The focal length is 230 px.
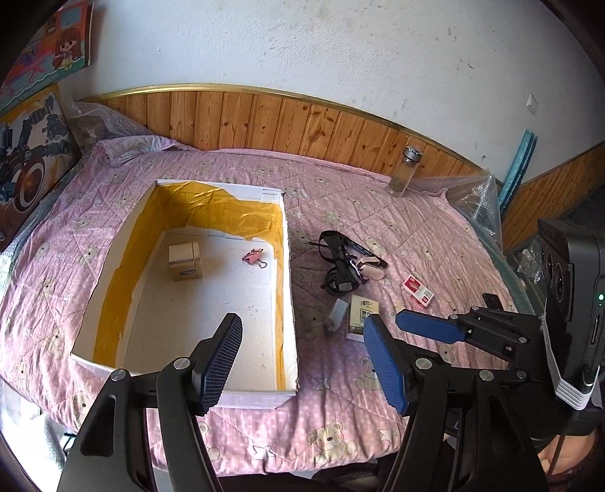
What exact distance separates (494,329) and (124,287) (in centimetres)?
41.3

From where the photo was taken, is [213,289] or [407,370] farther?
[213,289]

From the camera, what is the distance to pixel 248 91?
55.8 cm

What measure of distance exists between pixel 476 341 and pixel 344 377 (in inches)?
8.50

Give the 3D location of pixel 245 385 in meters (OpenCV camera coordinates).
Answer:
(-0.075, 0.168, 0.265)

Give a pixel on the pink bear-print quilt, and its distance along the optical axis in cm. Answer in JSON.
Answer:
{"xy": [242, 439], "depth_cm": 21.3}

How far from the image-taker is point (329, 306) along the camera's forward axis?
1.262ft

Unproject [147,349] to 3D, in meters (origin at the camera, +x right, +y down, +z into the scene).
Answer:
(-0.217, 0.130, 0.255)

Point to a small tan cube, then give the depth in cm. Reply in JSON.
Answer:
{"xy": [184, 261], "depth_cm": 32.2}

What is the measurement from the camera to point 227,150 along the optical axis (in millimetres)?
690

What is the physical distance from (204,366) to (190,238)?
0.38 meters

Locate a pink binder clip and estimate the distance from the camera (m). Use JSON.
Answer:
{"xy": [254, 257], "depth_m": 0.413}

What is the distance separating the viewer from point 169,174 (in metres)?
0.54

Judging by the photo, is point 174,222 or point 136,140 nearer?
point 174,222

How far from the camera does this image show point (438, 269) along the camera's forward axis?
1.748 ft

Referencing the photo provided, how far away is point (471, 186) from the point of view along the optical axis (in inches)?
32.84

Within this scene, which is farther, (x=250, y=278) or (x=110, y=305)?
(x=250, y=278)

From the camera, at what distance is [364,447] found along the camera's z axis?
0.23 meters

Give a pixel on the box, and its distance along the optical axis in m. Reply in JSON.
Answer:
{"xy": [249, 399], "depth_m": 0.193}

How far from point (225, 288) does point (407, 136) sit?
0.78 metres

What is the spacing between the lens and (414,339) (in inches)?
14.68
